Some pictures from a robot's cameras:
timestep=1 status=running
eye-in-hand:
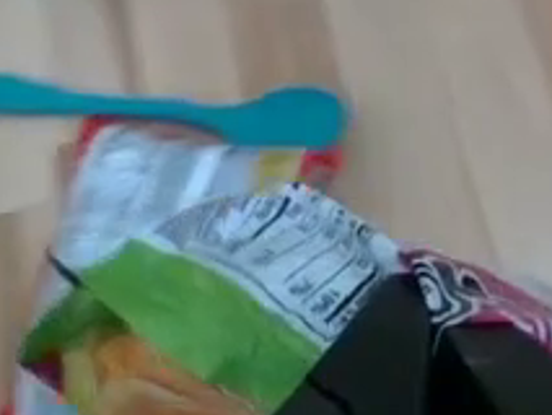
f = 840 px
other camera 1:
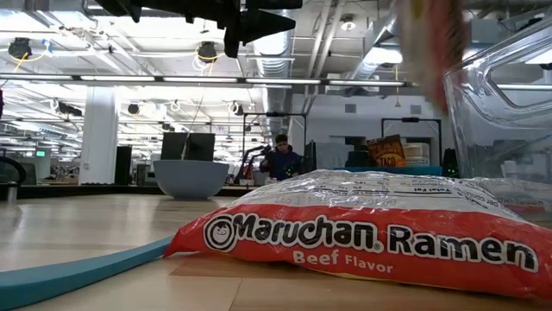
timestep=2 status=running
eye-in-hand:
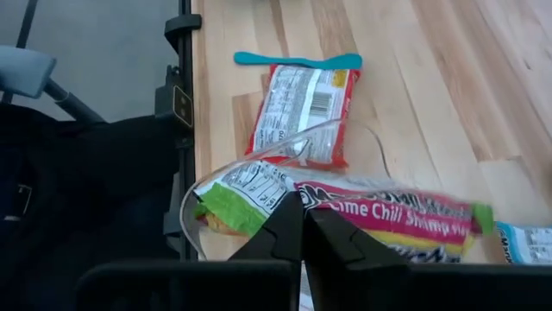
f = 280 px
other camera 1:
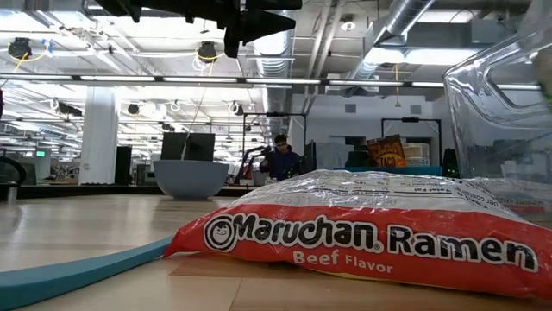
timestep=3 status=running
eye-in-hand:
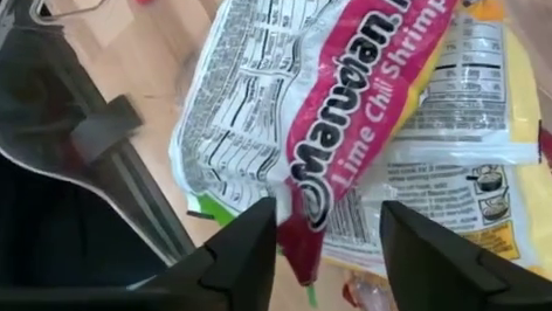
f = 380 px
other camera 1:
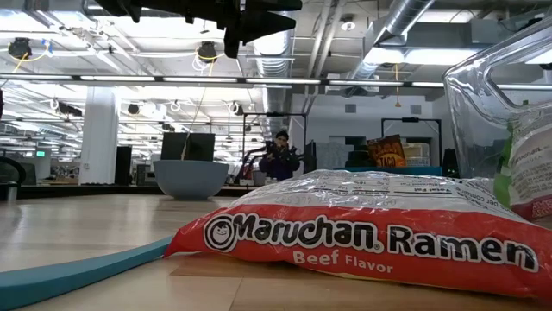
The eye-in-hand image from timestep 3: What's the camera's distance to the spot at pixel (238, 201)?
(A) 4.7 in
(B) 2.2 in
(A) 4.7 in
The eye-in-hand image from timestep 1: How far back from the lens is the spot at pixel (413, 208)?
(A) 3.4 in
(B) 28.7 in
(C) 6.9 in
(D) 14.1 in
(D) 14.1 in
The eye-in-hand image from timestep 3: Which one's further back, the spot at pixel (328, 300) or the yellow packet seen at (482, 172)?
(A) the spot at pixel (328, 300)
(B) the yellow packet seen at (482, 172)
(A) the spot at pixel (328, 300)
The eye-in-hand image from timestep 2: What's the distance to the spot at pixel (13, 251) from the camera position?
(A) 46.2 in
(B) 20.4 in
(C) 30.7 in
(B) 20.4 in
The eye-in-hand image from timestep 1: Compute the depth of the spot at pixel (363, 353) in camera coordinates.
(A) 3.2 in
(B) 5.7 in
(A) 3.2 in
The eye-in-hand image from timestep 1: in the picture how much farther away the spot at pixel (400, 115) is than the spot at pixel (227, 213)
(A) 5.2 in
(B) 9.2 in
(B) 9.2 in
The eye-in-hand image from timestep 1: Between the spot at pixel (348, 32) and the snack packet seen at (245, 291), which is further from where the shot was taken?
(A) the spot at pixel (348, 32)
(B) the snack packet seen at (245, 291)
(A) the spot at pixel (348, 32)
